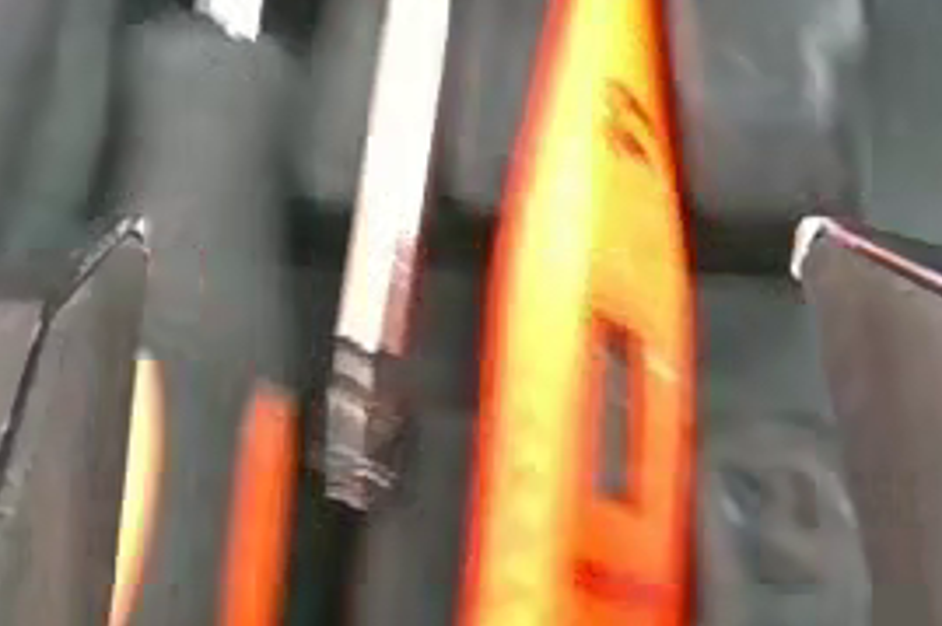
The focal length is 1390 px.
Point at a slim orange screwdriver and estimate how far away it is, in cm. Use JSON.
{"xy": [572, 578], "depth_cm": 11.2}
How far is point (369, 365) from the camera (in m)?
0.13
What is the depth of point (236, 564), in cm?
12.2
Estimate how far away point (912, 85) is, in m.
0.15
